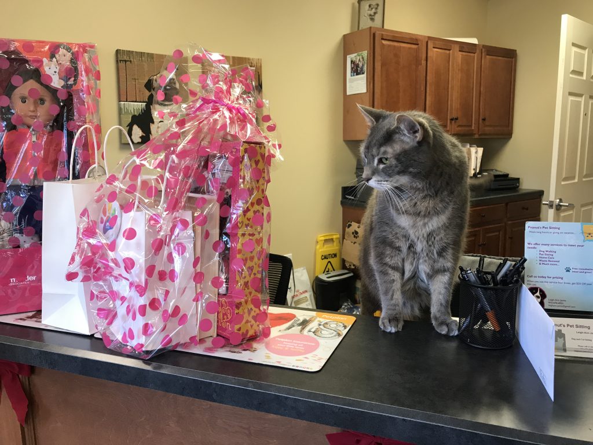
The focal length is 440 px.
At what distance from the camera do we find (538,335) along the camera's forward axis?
74 cm

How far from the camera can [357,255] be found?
11.2 feet

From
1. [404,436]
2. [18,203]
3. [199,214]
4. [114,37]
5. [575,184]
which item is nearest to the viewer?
[404,436]

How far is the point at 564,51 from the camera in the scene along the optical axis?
3.05 m

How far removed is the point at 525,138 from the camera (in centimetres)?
441

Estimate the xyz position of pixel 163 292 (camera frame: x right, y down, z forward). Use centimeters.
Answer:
(-24, 13, 80)

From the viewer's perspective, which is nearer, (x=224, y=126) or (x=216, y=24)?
(x=224, y=126)

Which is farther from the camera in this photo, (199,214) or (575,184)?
(575,184)

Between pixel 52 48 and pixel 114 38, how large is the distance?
159cm

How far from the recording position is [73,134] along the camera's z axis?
3.46ft

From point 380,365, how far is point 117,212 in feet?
1.81

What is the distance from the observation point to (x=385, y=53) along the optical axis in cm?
330

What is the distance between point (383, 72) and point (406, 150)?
7.79 feet

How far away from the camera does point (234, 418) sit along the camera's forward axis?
912mm

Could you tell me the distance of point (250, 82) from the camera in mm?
931

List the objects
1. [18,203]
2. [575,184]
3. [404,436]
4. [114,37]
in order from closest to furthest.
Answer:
[404,436]
[18,203]
[114,37]
[575,184]

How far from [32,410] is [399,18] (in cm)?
380

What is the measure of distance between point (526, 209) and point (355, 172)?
1695mm

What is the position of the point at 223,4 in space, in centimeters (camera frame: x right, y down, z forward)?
(-46, -139, 283)

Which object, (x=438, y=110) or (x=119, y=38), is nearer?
(x=119, y=38)

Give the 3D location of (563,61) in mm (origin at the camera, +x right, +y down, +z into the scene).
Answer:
(1834, -1105, 3057)

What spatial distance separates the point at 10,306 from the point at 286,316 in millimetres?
642

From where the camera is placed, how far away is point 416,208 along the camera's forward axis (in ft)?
3.67
